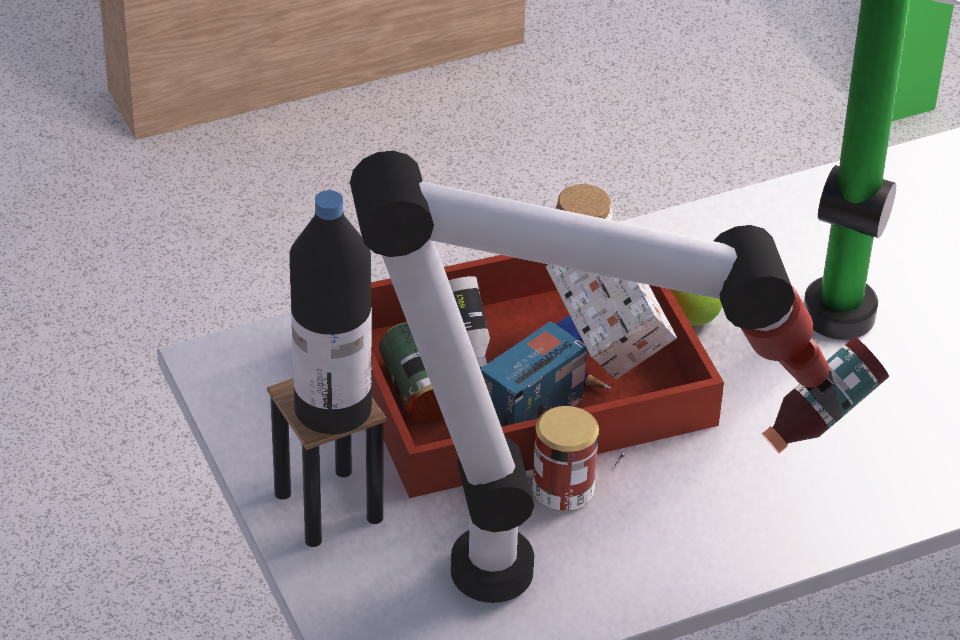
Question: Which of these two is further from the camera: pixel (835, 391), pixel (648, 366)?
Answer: Pixel (648, 366)

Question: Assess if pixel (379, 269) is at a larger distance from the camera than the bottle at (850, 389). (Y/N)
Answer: Y

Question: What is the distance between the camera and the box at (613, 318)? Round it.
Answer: About 319 cm

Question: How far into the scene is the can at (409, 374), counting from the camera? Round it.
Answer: About 320 cm

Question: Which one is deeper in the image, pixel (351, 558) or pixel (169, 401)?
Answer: Pixel (169, 401)

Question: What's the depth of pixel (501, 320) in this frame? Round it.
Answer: About 337 cm

